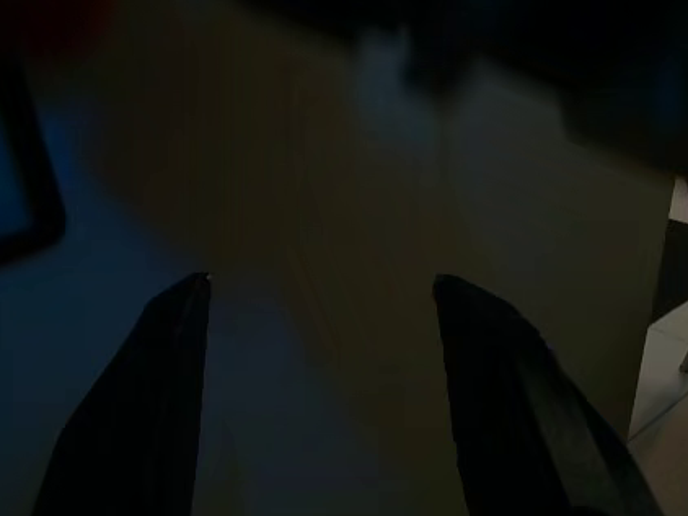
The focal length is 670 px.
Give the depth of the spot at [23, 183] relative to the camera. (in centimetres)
17.9 centimetres
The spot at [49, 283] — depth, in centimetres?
19.2 centimetres
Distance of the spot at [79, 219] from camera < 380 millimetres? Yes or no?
yes
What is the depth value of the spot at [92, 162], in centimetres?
18.8 centimetres
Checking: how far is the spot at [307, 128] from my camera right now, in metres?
0.228 metres
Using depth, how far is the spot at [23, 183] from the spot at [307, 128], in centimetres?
9.5 centimetres
